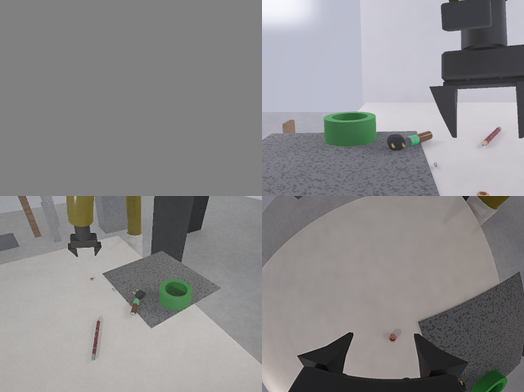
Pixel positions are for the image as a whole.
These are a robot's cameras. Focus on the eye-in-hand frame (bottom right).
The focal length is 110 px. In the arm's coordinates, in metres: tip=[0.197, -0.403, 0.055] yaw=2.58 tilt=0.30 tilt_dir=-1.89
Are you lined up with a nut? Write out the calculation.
Nut: pixel (392, 340)
Where the gripper would land: (390, 316)
Offset right in the image ≈ 0.004 m
Offset up in the image ≈ -0.044 m
Image right, in the arm's axes = (cos(yaw), sin(yaw)) = (cos(2.58), sin(2.58)) = (-0.846, 0.533)
Image up, in the arm's axes = (-sin(yaw), cos(yaw)) = (-0.533, -0.846)
Move = offset right × image right + offset up × image up = 0.004 × (-0.846, 0.533) + (-0.044) × (-0.533, -0.846) = (0.020, 0.039) m
Goal = tip + move = (0.197, -0.403) + (0.020, 0.039) = (0.217, -0.364) m
Length of the move = √(0.020² + 0.039²) = 0.044 m
Lined up (within 0.02 m)? 0.044 ≥ 0.02, so no
